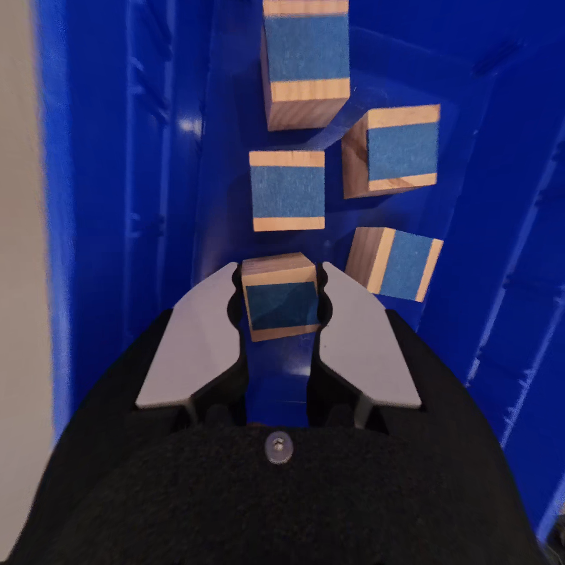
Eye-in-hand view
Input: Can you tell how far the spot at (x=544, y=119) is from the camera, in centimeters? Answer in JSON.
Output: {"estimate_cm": 13}
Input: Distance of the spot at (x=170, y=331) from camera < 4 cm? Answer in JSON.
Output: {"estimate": false}
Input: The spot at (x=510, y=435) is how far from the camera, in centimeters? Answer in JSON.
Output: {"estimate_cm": 13}
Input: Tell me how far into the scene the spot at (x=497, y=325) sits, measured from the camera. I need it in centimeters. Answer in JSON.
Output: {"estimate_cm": 14}
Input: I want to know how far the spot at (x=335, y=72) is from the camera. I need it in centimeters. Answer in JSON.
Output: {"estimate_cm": 11}
